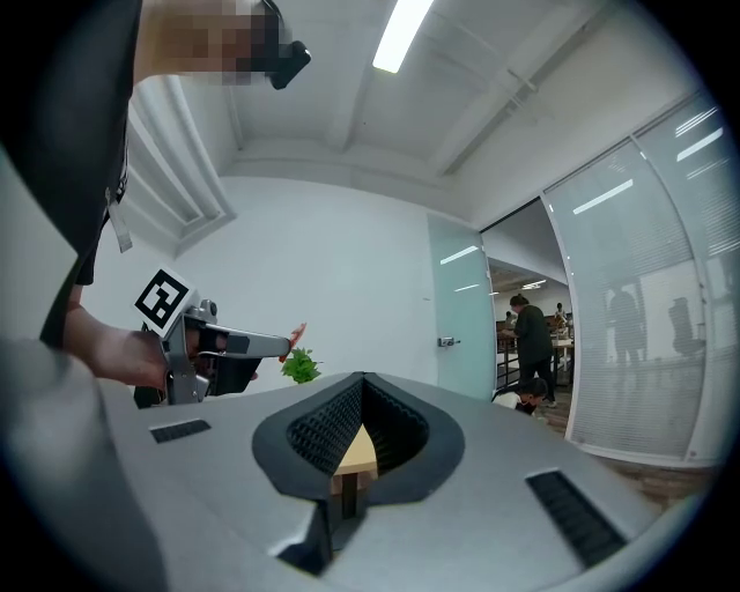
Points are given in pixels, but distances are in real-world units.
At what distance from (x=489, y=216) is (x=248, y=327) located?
2.767 metres

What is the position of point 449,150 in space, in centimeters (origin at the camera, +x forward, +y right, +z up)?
(184.5, 106.5, 185.9)

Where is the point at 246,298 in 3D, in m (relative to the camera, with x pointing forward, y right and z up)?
(1.171, -0.927, -0.064)

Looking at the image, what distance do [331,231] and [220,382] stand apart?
145.3cm

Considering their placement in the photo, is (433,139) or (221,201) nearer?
(221,201)

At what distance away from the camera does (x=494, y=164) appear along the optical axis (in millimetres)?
1646

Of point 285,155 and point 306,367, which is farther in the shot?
point 285,155

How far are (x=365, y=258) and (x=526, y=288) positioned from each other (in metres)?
5.037

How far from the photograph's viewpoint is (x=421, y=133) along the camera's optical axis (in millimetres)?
1761

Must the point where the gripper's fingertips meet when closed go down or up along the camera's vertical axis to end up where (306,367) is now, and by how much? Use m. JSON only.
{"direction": "down", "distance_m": 0.339}

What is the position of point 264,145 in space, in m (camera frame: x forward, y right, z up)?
(1.573, -1.279, 1.774)

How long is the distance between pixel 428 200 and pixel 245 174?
231.9 centimetres

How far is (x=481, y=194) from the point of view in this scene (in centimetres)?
191.5

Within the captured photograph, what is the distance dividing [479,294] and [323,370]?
1.761 meters

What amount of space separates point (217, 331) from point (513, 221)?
358.3 centimetres

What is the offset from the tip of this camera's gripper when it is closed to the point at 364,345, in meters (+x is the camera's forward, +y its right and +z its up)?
(1.249, -0.028, -0.383)

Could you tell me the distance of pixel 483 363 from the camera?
160.2 cm

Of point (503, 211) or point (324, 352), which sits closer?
point (324, 352)

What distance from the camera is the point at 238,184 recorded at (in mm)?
1303

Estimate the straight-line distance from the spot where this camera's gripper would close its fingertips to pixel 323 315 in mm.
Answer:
1264

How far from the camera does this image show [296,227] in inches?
54.82

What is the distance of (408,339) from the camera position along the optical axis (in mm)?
1471

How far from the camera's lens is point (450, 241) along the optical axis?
71.00 inches

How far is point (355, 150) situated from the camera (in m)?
1.917

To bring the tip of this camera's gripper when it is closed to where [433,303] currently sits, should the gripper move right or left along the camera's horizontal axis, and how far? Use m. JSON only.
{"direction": "right", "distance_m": 0.619}

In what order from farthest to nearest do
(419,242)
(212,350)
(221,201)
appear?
(419,242)
(221,201)
(212,350)

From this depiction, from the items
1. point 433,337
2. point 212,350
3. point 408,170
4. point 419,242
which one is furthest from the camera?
point 408,170
